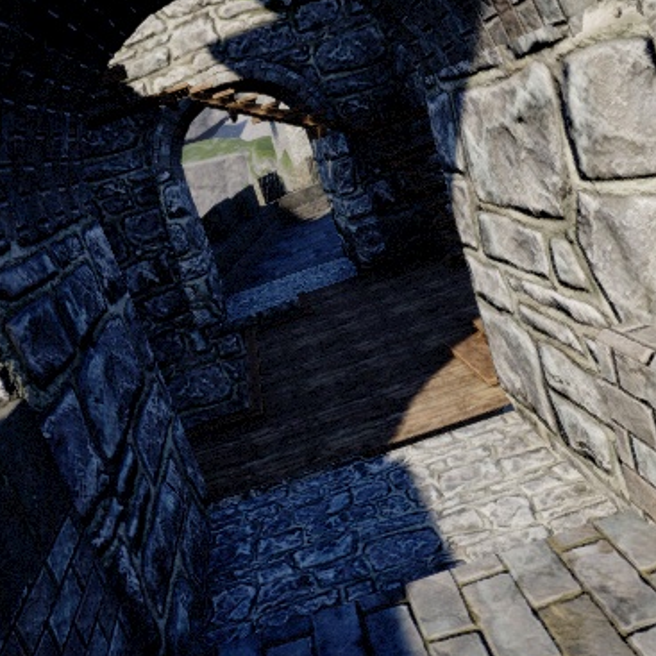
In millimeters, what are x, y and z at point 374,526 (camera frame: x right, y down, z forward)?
(314, 1440, 4451)

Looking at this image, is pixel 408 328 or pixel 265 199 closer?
pixel 408 328

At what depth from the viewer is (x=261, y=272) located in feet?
47.1

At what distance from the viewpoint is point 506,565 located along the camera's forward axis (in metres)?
3.22

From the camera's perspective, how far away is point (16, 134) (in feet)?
9.32

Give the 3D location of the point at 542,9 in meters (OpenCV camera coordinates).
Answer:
(0.97, -1.47, 2.61)

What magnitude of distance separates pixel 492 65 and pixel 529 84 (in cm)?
39

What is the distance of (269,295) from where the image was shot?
462 inches

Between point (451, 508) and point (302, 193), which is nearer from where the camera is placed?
point (451, 508)

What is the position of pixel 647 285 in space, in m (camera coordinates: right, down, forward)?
(1.45, -0.22, 2.80)

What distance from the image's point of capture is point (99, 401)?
3.26 metres

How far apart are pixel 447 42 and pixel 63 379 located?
311cm

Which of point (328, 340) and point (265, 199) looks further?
point (265, 199)

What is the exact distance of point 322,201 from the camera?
70.2ft

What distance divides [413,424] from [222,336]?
6.11 m

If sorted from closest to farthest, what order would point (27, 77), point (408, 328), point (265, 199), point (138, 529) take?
point (27, 77) < point (138, 529) < point (408, 328) < point (265, 199)

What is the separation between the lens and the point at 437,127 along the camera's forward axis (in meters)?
4.49

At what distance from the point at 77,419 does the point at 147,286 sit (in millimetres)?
7919

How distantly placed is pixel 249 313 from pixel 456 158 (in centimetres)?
716

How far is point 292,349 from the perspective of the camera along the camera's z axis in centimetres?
838

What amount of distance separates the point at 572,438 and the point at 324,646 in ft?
7.33

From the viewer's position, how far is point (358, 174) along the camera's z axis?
10.2 m

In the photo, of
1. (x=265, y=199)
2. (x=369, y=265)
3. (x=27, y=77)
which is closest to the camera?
(x=27, y=77)
